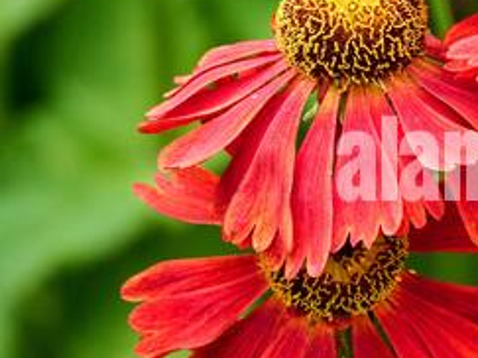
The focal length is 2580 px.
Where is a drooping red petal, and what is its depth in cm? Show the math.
Pixel: (315, 189)
Opposite edges: (307, 270), (329, 89)
Size in the image = sqrt((329 - 307)**2 + (270 - 89)**2) = 182 px
Real size ~ 2.2 cm
Distance = focal length * real size / size in the image = 2580 * 2.2 / 182 = 31.2 cm
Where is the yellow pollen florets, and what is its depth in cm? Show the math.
Pixel: (351, 20)
Opposite edges: (276, 20), (427, 18)
Size in the image = sqrt((427 - 276)**2 + (20 - 18)**2) = 151 px
Real size ~ 1.9 cm
Distance = focal length * real size / size in the image = 2580 * 1.9 / 151 = 32.5 cm
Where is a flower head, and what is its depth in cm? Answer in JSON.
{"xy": [351, 117], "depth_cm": 32.5}
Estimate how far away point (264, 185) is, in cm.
31.9
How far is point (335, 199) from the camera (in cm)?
31.5
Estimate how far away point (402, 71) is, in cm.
33.2
